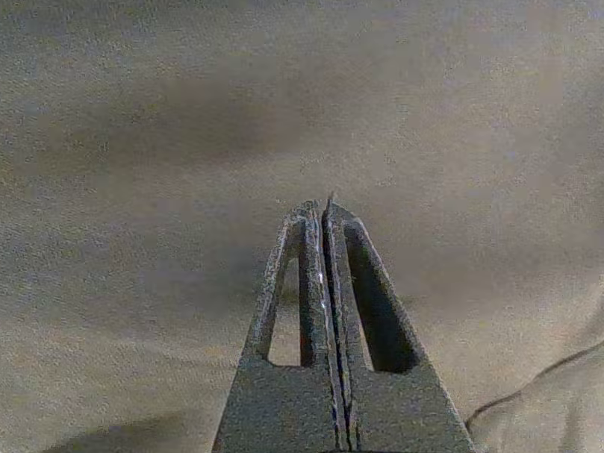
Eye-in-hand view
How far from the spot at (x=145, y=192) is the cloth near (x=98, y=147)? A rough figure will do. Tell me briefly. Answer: About 16 millimetres.
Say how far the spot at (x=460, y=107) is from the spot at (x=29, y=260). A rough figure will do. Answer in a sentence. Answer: That's roughly 143 millimetres.
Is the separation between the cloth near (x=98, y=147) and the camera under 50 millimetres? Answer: No.
